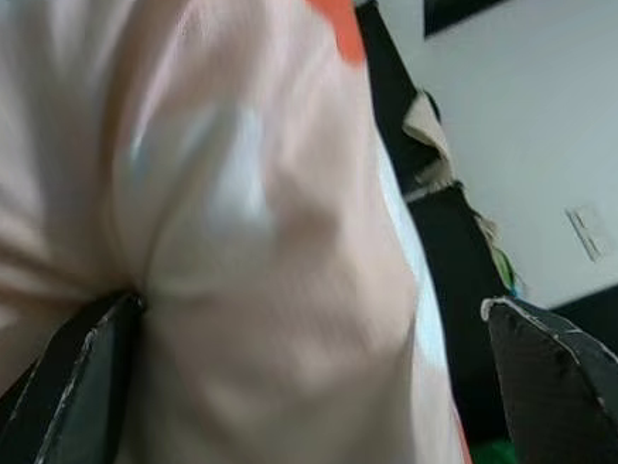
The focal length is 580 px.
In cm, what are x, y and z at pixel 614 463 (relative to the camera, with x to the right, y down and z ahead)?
(3.7, 2.8, 7.2)

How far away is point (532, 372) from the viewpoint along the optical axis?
0.097 meters

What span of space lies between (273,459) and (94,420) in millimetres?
30

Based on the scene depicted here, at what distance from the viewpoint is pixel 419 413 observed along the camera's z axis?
98mm

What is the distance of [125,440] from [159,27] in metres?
0.069

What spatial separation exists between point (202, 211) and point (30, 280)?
1.20 inches

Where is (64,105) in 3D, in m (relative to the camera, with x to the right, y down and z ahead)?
(-0.038, -0.019, 0.087)

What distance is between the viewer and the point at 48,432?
0.068 m

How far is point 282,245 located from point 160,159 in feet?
0.080

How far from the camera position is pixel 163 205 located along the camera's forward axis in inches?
3.68

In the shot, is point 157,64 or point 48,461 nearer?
point 48,461

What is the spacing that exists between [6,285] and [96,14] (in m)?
0.045

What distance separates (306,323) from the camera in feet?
0.312

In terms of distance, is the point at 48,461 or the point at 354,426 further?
the point at 354,426

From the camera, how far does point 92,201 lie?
0.093 meters

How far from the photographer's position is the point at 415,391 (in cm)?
9.9

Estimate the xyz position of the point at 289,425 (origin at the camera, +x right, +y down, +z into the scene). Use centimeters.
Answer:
(-0.3, 3.2, 9.3)

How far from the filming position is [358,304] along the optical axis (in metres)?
0.097

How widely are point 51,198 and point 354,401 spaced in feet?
0.195

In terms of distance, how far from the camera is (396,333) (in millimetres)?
100

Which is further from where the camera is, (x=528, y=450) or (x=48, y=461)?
(x=528, y=450)
